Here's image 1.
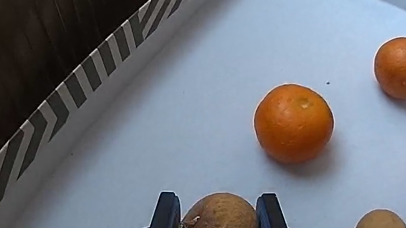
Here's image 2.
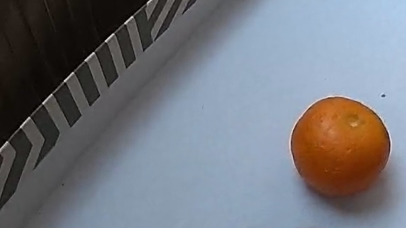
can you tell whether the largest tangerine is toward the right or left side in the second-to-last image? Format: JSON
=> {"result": "right"}
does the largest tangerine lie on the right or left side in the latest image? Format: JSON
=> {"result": "right"}
